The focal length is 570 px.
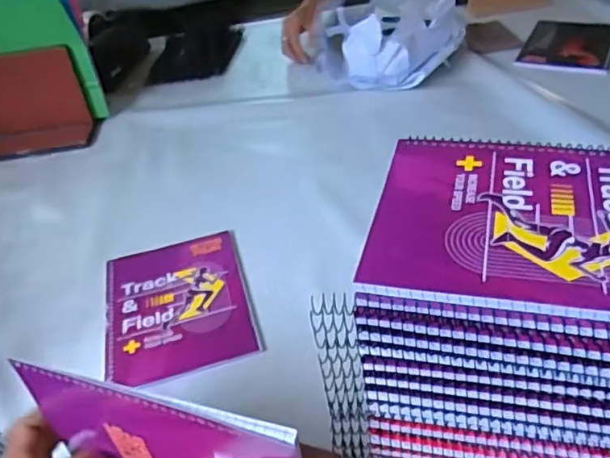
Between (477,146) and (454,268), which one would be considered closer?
(454,268)

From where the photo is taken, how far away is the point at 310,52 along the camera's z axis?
3.455ft

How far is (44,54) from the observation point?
89.2 cm

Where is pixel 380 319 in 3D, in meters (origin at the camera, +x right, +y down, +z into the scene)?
(0.041, 0.048, 0.303)

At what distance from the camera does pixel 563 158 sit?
14.34 inches

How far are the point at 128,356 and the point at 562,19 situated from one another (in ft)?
3.260

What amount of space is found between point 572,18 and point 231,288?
2.870 feet

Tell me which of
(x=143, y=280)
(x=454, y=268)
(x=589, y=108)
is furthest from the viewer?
(x=589, y=108)

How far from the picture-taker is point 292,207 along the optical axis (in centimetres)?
77.3

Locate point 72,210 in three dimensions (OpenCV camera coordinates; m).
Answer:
(-0.327, -0.026, 0.811)

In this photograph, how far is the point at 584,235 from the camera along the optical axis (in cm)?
30.7

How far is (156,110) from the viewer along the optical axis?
1001 mm

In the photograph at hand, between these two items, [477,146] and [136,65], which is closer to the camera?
[477,146]

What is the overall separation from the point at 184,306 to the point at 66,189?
0.359 meters

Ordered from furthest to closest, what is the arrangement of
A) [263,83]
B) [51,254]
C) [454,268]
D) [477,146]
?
[263,83]
[51,254]
[477,146]
[454,268]

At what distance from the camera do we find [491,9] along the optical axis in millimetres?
1142

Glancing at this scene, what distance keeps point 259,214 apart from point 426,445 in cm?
46.9

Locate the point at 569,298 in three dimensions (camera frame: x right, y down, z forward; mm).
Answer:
(129, 34, 273)

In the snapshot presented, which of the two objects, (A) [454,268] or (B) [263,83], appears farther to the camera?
(B) [263,83]

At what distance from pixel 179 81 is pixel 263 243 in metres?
0.495

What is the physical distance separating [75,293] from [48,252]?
0.102 m

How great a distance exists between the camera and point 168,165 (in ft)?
2.869

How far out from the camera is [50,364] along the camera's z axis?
57.9cm
